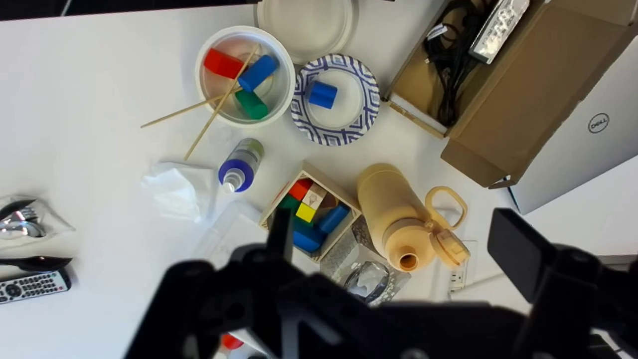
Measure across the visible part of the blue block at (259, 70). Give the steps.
Real size ≈ 6.7 cm
Opposite edges: (242, 87), (273, 58)
Size in pixels = √((273 − 242)² + (87 − 58)²) = 42 px
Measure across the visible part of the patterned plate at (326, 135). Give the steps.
Real size ≈ 14.8 cm
Opposite edges: (326, 145), (346, 55)
Size in pixels = √((346 − 326)² + (145 − 55)²) = 92 px
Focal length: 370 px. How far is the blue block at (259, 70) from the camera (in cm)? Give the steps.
Depth = focal length × real size ÷ size in pixels = 370 × 6.7 ÷ 42 = 59.0 cm
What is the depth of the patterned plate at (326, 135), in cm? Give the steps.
Depth = focal length × real size ÷ size in pixels = 370 × 14.8 ÷ 92 = 59.5 cm
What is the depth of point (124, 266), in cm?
72.8
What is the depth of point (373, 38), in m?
0.60
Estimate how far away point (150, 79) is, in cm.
60.7
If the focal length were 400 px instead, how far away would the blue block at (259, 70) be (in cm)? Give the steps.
Depth = focal length × real size ÷ size in pixels = 400 × 6.7 ÷ 42 = 63.8 cm
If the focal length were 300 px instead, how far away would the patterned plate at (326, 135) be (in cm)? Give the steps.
Depth = focal length × real size ÷ size in pixels = 300 × 14.8 ÷ 92 = 48.3 cm
